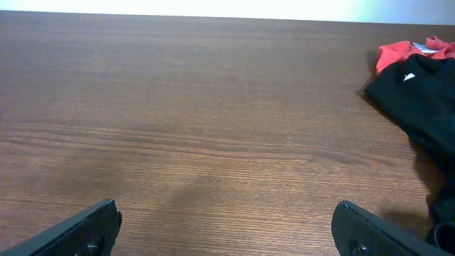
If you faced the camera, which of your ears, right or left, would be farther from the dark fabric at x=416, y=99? Right
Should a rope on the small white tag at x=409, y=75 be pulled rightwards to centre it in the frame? No
